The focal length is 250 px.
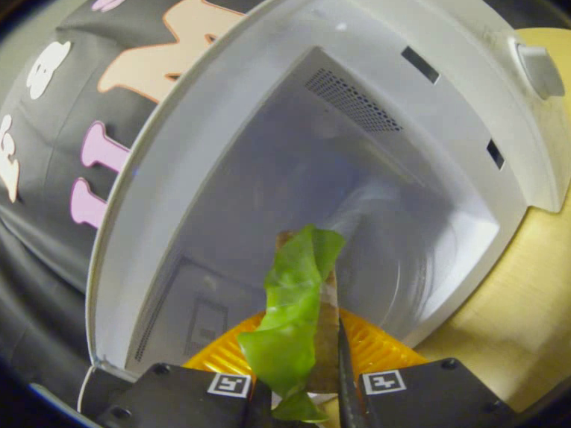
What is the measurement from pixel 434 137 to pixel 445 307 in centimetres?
14.6

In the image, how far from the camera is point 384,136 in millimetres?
136

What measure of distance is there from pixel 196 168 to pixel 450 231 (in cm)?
19.5

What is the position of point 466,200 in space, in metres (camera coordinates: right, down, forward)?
(0.132, -0.010, 0.139)

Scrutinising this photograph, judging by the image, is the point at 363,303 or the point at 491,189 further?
the point at 363,303

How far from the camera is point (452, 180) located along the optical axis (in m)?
0.128

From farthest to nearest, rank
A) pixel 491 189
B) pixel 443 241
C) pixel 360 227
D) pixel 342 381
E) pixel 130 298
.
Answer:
1. pixel 360 227
2. pixel 443 241
3. pixel 491 189
4. pixel 130 298
5. pixel 342 381

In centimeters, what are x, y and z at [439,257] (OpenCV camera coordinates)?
(12.7, 4.2, 16.6)

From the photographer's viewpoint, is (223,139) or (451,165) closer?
(223,139)

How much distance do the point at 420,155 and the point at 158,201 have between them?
0.145m

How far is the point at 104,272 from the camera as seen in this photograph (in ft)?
0.289

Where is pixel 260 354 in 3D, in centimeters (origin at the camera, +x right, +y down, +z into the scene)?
(-1.0, 6.2, 7.7)

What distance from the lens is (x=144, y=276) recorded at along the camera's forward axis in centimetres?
9.3

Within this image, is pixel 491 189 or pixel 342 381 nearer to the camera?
pixel 342 381

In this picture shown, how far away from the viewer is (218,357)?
0.273ft

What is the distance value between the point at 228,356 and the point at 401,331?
0.144 meters

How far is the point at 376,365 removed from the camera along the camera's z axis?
0.241 feet

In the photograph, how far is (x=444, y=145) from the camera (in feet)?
0.332

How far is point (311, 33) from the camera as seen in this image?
2.71 inches

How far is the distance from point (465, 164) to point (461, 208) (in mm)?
68

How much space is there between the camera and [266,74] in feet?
0.242

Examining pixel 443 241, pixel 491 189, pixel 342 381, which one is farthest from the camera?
pixel 443 241

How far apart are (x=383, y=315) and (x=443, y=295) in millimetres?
58
